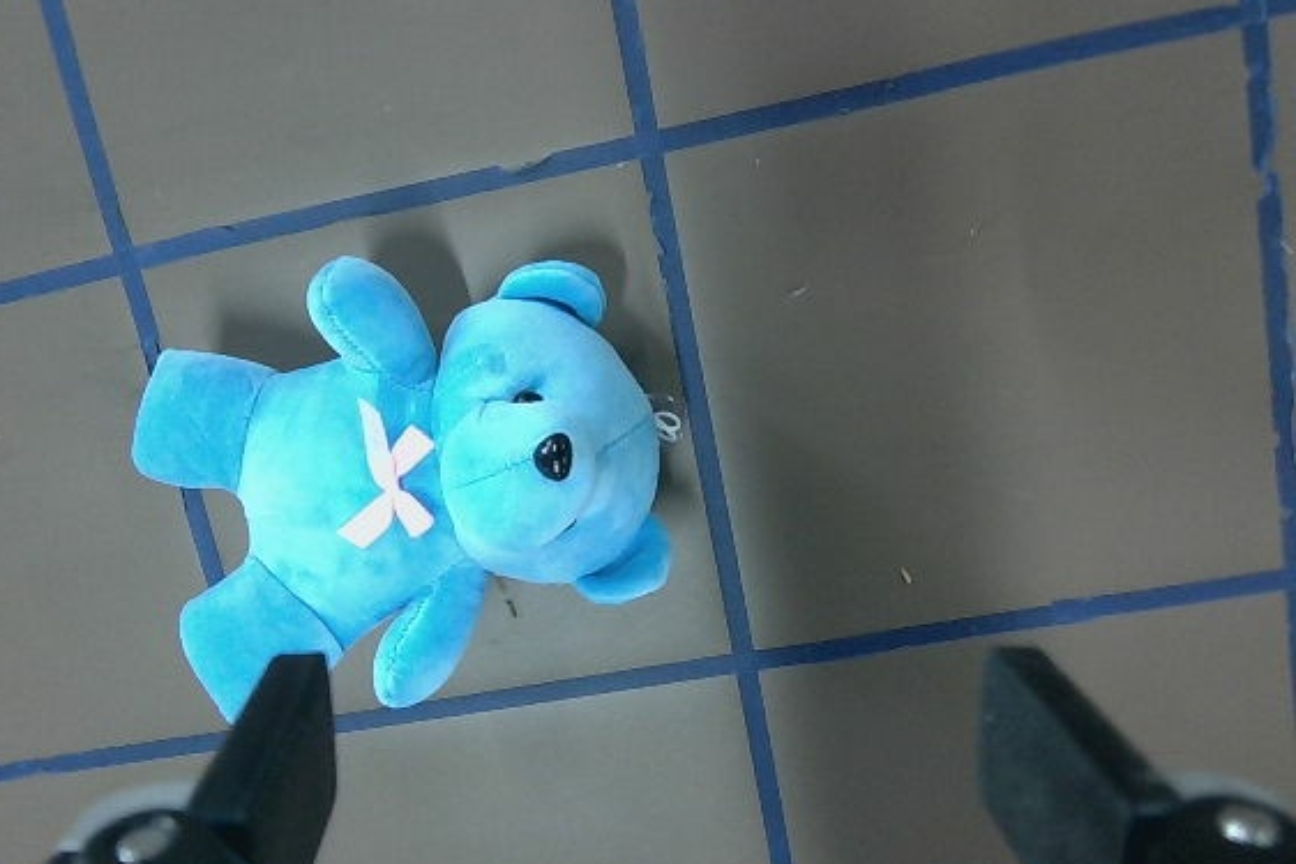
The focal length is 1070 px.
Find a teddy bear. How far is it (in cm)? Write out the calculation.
Location: (420, 489)
Opposite edges: (309, 285), (474, 630)
Apparent size = √((474 - 309)² + (630 - 285)²) = 382 px
True size ≈ 15.4 cm
Distance = focal length × true size / apparent size = 1070 × 15.4 / 382 = 43.1 cm
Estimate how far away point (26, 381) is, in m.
0.49
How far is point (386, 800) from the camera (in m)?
0.50
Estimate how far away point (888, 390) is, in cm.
45.3
